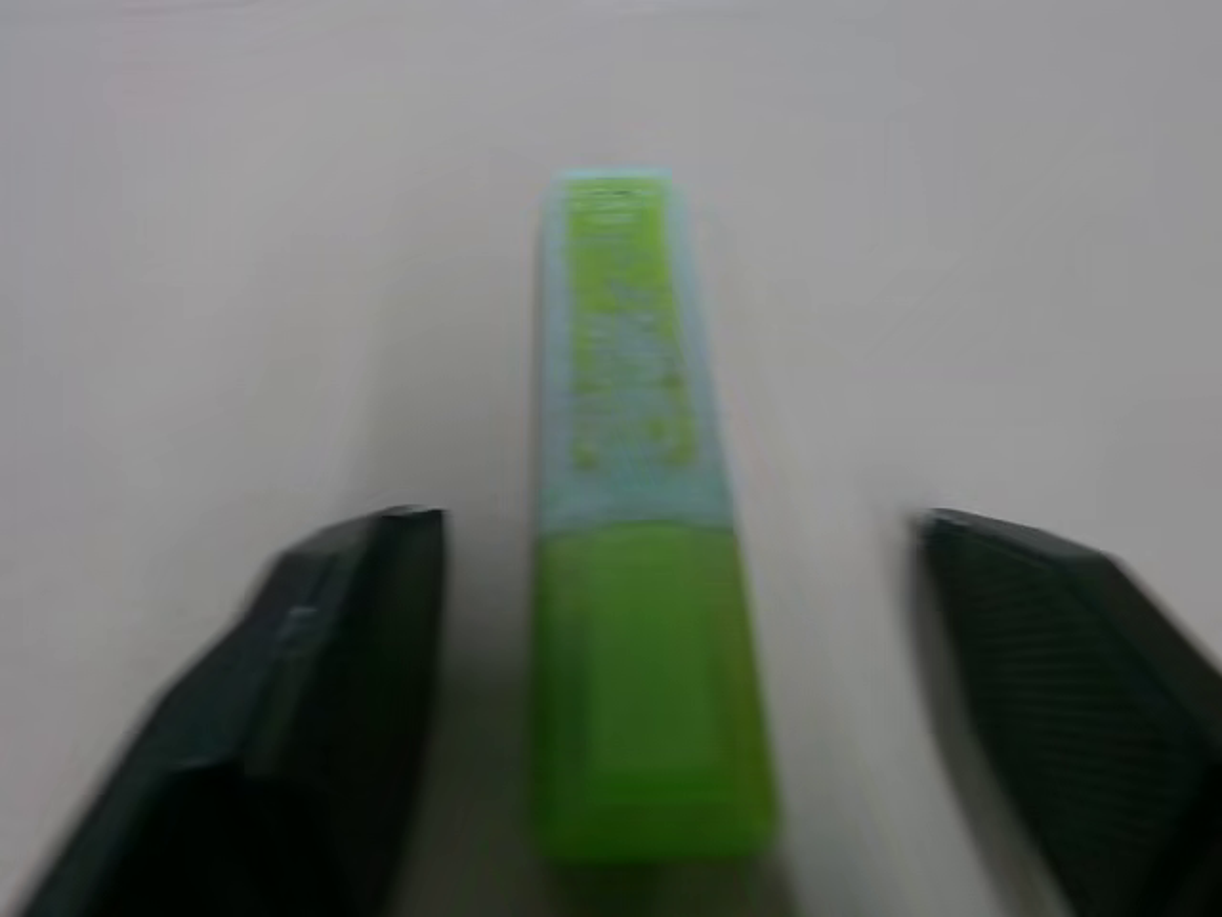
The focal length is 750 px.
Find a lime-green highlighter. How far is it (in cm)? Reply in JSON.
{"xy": [652, 740], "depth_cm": 7.0}
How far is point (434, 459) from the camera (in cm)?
10.7
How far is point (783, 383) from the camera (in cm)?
11.3
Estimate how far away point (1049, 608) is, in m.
0.072
